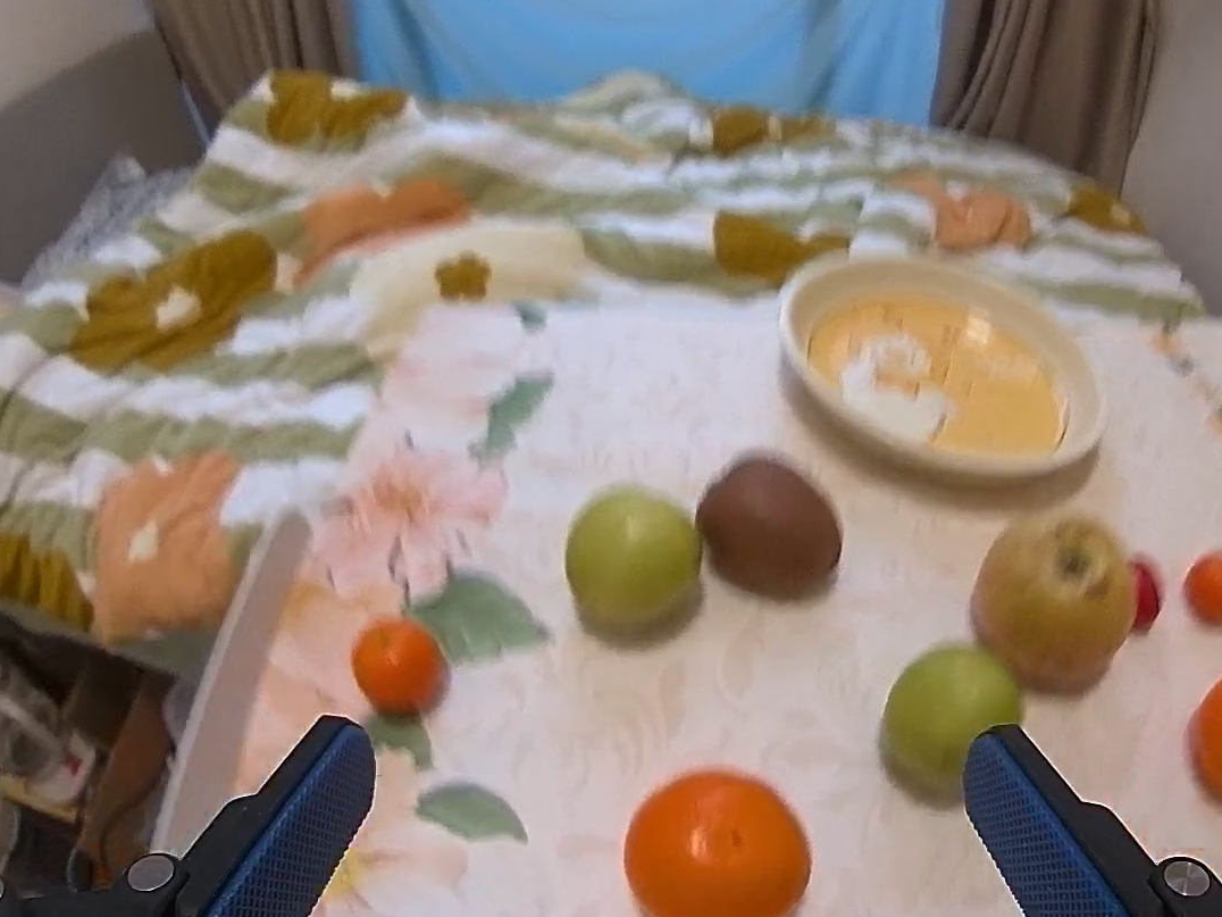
- required jaw opening for the kiwi (inches): 2.5
